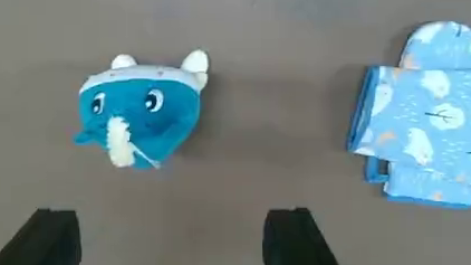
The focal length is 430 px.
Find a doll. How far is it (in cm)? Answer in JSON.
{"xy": [138, 109], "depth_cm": 44.8}
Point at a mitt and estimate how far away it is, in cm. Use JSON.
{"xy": [444, 134], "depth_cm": 59.5}
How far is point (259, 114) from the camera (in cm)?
63.0
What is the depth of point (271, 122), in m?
0.631
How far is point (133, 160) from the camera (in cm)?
46.4
